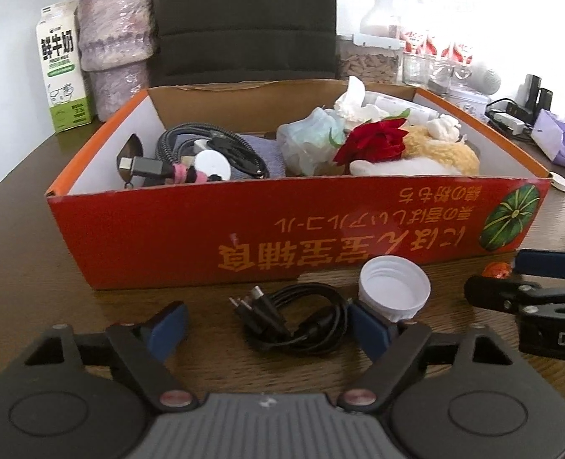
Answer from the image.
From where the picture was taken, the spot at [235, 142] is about twenty-four centimetres away.
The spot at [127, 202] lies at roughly thirteen centimetres from the camera.
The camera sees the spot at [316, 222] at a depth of sixteen centimetres.
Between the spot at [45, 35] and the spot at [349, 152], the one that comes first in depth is the spot at [349, 152].
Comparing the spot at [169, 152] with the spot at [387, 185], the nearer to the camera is the spot at [387, 185].
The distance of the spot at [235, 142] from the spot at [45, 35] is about forty-two centimetres.
